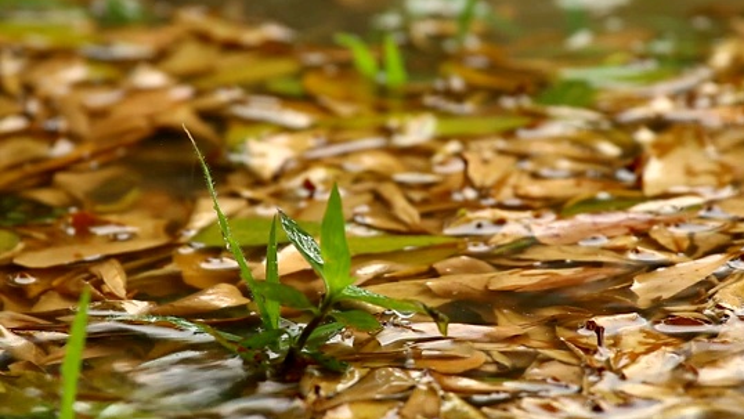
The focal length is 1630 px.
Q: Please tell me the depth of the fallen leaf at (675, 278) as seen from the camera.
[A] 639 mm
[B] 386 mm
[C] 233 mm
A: [A] 639 mm
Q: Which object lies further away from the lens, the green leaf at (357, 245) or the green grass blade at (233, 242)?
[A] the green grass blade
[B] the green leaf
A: [B] the green leaf
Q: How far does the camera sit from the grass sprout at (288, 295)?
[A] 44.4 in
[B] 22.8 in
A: [B] 22.8 in
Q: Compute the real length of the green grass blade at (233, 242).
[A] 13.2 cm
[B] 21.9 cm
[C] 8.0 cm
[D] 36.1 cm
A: [C] 8.0 cm
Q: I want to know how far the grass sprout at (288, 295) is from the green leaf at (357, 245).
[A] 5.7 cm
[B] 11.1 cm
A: [B] 11.1 cm
